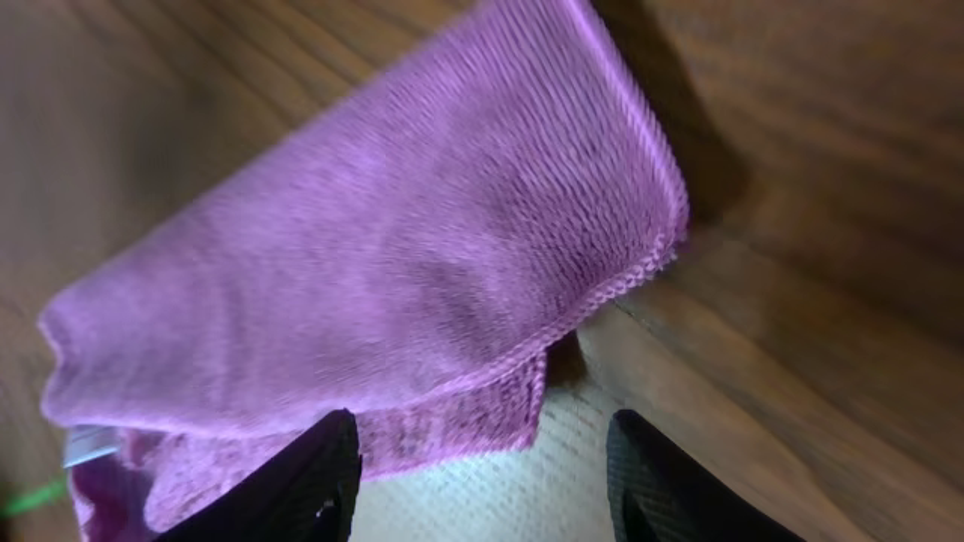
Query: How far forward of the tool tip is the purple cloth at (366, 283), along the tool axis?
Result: around 67 millimetres
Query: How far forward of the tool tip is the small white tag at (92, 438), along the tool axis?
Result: around 97 millimetres
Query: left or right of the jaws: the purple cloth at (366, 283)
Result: left
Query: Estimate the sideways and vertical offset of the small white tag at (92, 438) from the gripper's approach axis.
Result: left: 178 millimetres / down: 93 millimetres
